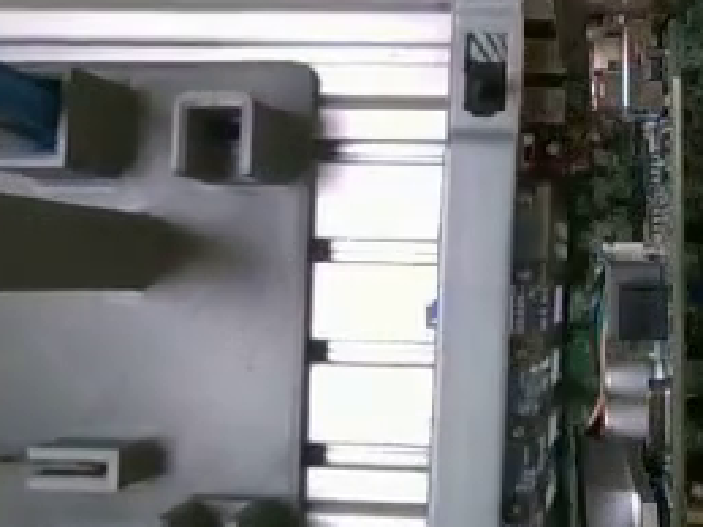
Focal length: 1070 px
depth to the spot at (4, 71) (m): 0.383
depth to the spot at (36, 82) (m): 0.405
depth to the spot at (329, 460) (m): 0.431
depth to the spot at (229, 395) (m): 0.435
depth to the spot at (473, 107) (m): 0.246
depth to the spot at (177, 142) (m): 0.401
